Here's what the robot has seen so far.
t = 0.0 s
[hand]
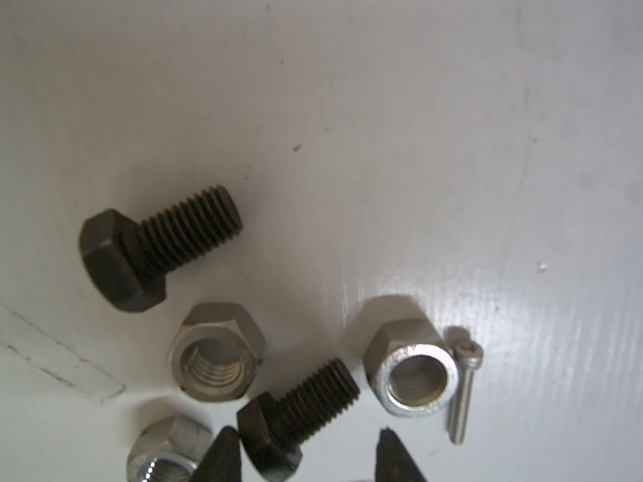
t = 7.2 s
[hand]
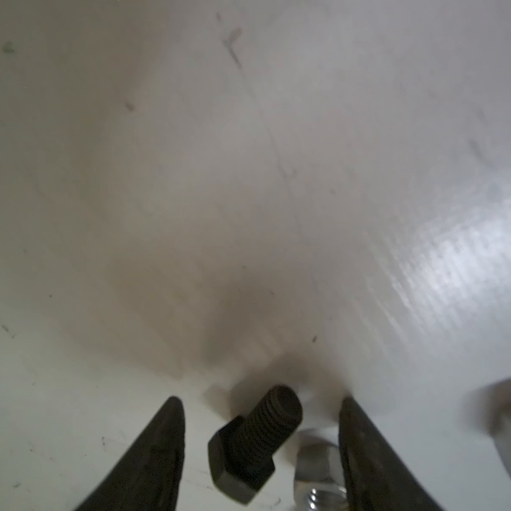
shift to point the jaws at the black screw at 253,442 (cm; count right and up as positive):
-0.2, -0.4
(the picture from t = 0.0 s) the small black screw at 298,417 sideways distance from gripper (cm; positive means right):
-0.3
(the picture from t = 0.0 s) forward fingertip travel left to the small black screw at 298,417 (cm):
0.5
